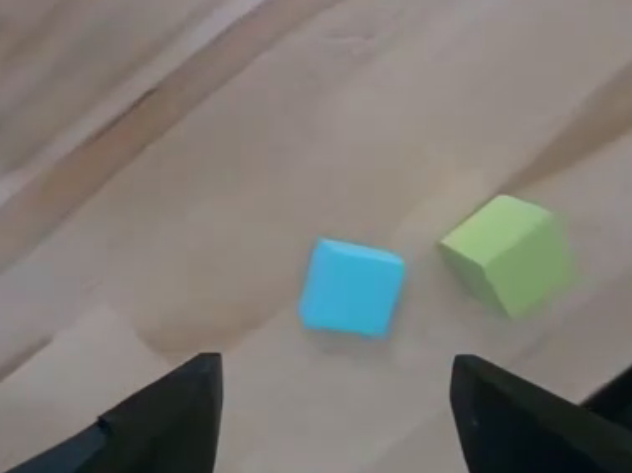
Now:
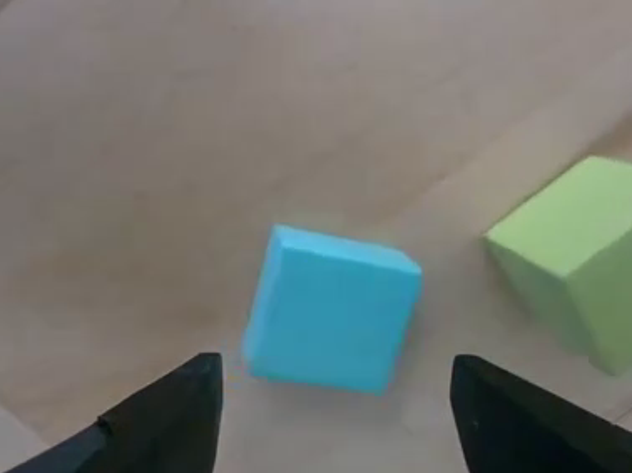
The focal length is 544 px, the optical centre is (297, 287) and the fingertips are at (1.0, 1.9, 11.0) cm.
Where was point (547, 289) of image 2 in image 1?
[475, 273]
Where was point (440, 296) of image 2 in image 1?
[416, 276]
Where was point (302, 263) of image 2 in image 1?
[335, 259]
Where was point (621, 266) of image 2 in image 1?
[511, 259]
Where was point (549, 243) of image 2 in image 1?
[474, 246]
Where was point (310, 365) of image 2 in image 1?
[344, 315]
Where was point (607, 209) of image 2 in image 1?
[506, 228]
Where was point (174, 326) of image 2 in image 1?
[262, 294]
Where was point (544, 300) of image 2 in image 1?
[473, 279]
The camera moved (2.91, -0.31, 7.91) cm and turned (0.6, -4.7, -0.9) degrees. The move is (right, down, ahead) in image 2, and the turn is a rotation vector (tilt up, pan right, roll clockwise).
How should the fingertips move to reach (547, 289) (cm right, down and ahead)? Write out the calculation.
In image 1: (475, 273)
Lens distortion: small, but there's too little parallax to triangulate reliably
Estimated depth ≈ 10.7 cm
Right of the camera = (x - centre x) × depth / focal length = (547 - 297) × 10.7 / 544 = 4.9 cm
Down from the camera = (y - centre y) × depth / focal length = (289 - 287) × 10.7 / 544 = 0.0 cm
From the fingertips = (right, down, depth) - fingertips = (4.9, 0.0, 10.7) - (1.0, 1.9, 11.0) = (3.9, -1.9, -0.3) cm
If I closed now, would that point be between the fingertips? no
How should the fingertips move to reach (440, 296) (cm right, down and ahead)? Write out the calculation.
In image 1: (416, 276)
Lens distortion: small, but there's too little parallax to triangulate reliably
Estimated depth ≈ 13.0 cm
Right of the camera = (x - centre x) × depth / focal length = (440 - 297) × 13.0 / 544 = 3.4 cm
Down from the camera = (y - centre y) × depth / focal length = (296 - 287) × 13.0 / 544 = 0.2 cm
From the fingertips = (right, down, depth) - fingertips = (3.4, 0.2, 13.0) - (1.0, 1.9, 11.0) = (2.4, -1.7, 2.0) cm
If I closed now, would that point be between the fingertips? no
